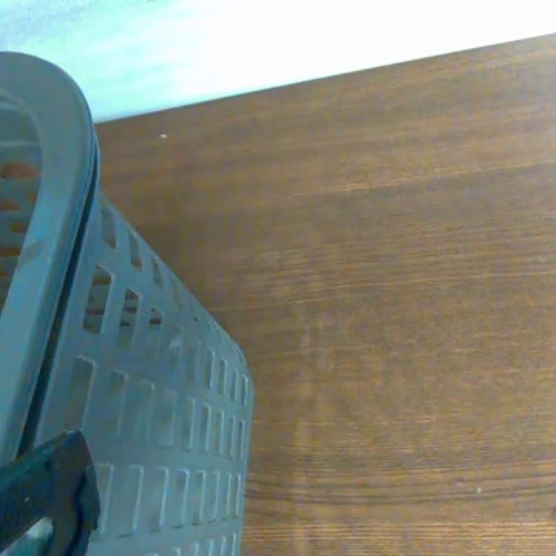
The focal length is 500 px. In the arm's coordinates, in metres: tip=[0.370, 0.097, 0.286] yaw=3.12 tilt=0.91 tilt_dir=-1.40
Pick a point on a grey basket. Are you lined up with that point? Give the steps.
Grey basket: at (30, 332)
Spot straight below the gripper: (440, 494)
Error right in the image ≈ -0.094 m
Error up in the image ≈ 0.036 m
Image right, in the arm's axes = (cos(yaw), sin(yaw)) = (cos(3.12), sin(3.12)) = (-1.000, 0.022)
Image up, in the arm's axes = (-sin(yaw), cos(yaw)) = (-0.022, -1.000)
Move = error right × image right + error up × image up = -0.094 × (-1.000, 0.022) + 0.036 × (-0.022, -1.000) = (0.093, -0.038) m
New position = tip + move = (0.370, 0.097) + (0.093, -0.038) = (0.463, 0.059) m
Distance to move = √(0.093² + (-0.038)²) = 0.100 m
Lined up (within 0.02 m)? 0.100 ≥ 0.02, so no
